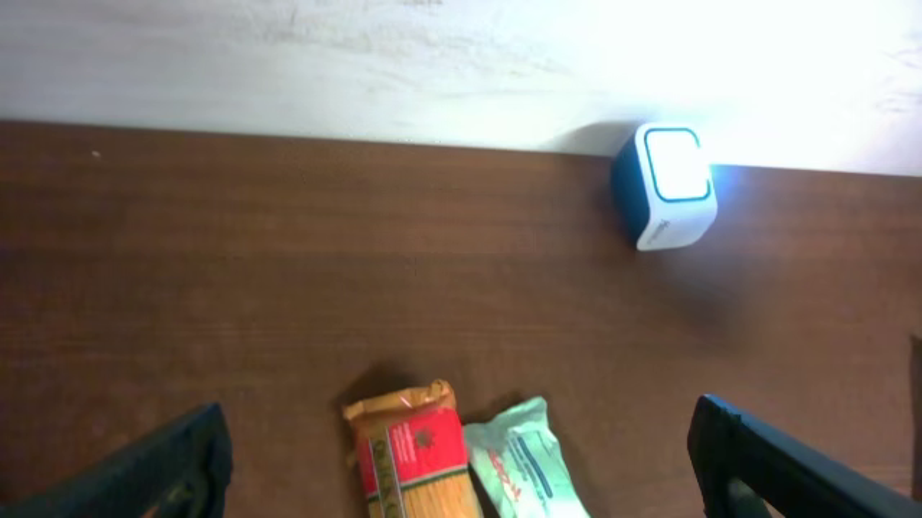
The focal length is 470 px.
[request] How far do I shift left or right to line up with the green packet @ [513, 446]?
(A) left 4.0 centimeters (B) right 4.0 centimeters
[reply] (B)
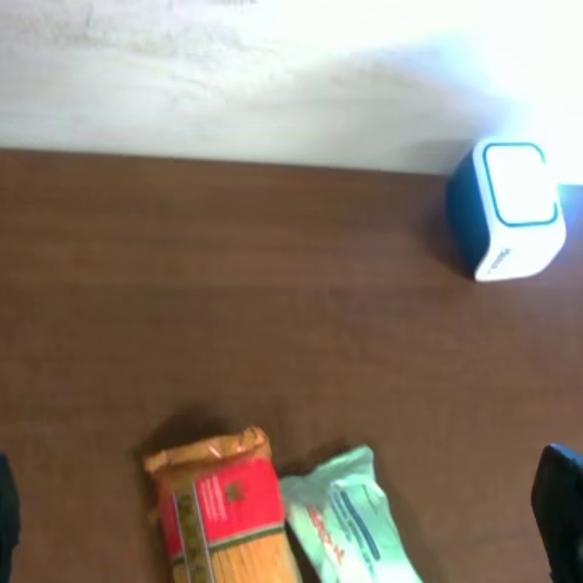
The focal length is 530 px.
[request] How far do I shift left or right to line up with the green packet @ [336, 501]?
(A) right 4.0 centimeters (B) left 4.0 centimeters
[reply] (A)
